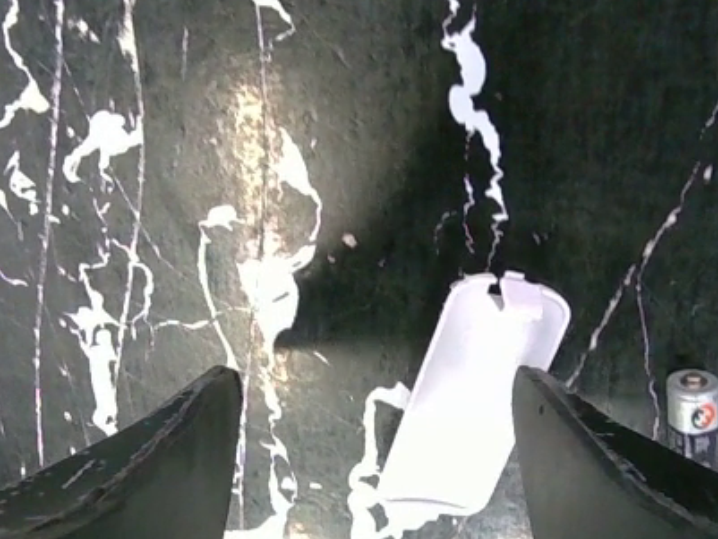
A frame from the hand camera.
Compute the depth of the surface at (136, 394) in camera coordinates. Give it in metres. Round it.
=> That's 0.18m.
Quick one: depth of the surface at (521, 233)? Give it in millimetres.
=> 140mm from the camera.
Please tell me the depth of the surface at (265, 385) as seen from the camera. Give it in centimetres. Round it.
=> 17cm.
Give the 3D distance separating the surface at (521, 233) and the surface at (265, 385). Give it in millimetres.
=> They're about 70mm apart.
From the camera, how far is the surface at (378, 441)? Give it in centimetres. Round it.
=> About 17cm.
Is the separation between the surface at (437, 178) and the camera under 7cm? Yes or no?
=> No
